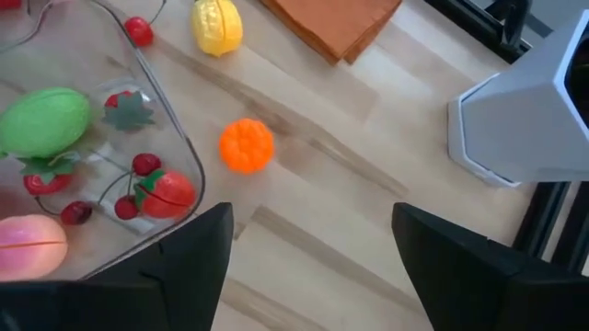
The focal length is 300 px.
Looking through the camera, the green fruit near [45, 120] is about 23.8 cm away.
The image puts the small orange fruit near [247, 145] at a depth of 27.5 cm.
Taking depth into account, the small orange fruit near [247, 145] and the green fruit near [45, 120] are 16.2 cm apart.
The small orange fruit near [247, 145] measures 5.1 cm across.
